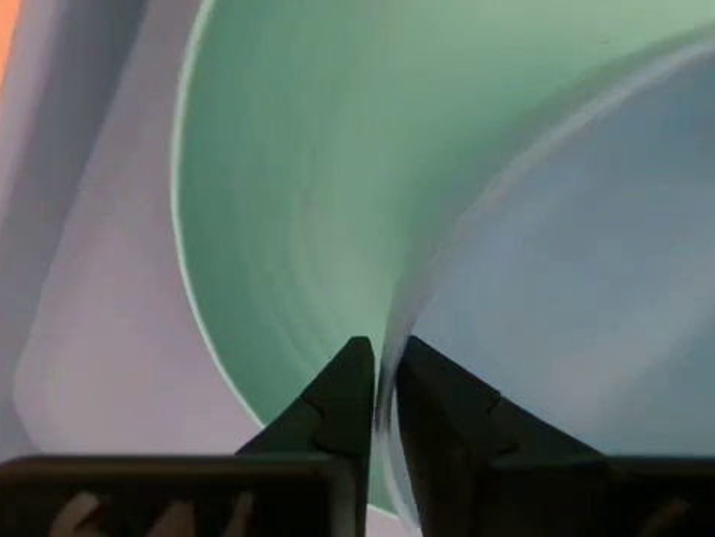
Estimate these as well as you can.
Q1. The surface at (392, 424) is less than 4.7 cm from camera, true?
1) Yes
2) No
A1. 2

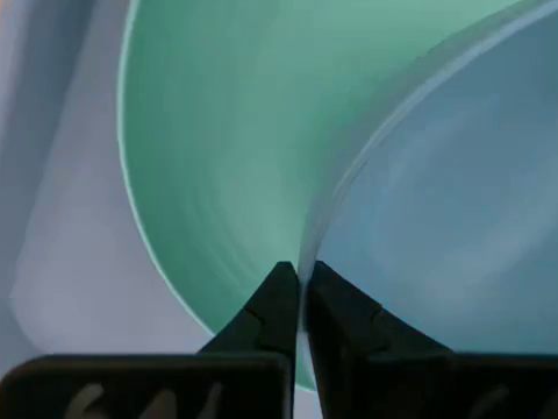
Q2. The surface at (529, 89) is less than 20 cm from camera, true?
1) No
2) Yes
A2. 2

